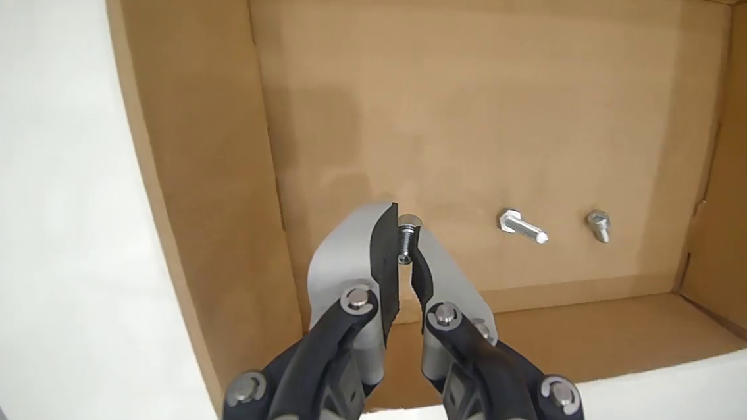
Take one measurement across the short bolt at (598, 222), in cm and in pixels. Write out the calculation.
Real span: about 2.2 cm
Edge pixels: (590, 211), (609, 237)
Span in the image = sqrt((609 - 590)^2 + (237 - 211)^2) = 32 px
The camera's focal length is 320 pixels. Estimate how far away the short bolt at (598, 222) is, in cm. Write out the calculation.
Distance = focal length * real span / span in the image = 320 * 2.2 / 32 = 22.0 cm
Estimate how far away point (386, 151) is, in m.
0.179
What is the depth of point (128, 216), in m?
0.177
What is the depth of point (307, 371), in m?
0.074
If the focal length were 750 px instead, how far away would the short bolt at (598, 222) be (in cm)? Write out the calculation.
Distance = focal length * real span / span in the image = 750 * 2.2 / 32 = 51.6 cm
